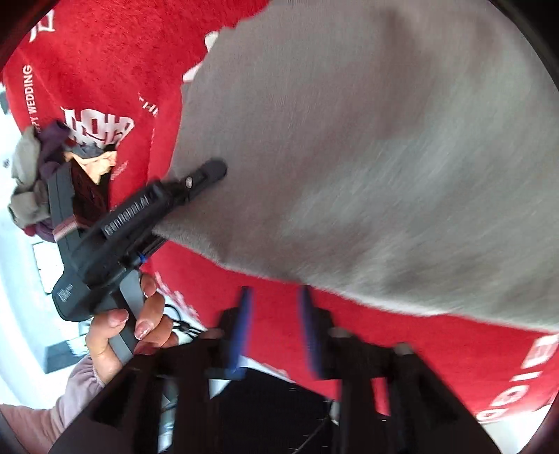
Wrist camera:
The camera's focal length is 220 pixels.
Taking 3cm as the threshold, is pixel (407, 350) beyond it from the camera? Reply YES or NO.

YES

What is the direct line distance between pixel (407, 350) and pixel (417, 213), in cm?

around 7.7cm

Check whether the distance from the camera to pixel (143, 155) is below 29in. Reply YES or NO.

YES

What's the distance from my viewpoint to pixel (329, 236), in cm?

around 13.6cm

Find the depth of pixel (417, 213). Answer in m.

around 0.105m

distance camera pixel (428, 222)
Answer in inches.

around 4.0in

